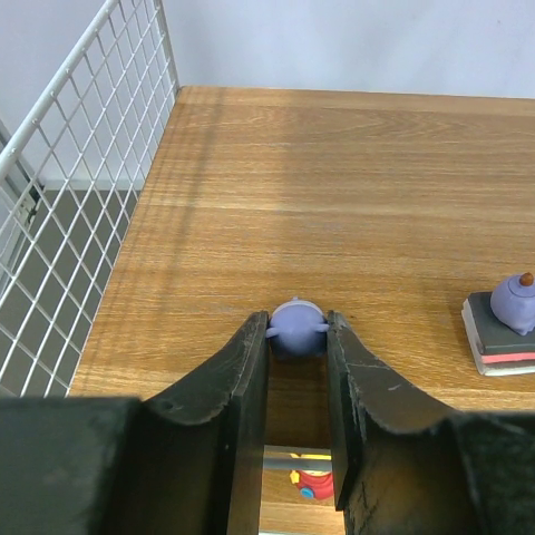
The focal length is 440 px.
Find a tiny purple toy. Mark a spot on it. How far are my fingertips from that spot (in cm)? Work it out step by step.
Where the fingertips would meet: at (297, 324), depth ~ 14.9 cm
Tiny purple toy: at (297, 329), depth ~ 13.5 cm
Ahead = object depth - fingertip depth = 13.5 - 14.9 = -1.4 cm
Right of the fingertips ~ 0.0 cm
Down from the fingertips ~ 0.0 cm
Distance = sqrt(ahead**2 + right**2 + down**2) = sqrt((-1.4)**2 + 0.0**2 + 0.0**2) = 1.4 cm
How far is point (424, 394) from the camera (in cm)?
8.1
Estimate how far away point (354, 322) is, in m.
0.159
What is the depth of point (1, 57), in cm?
44.9
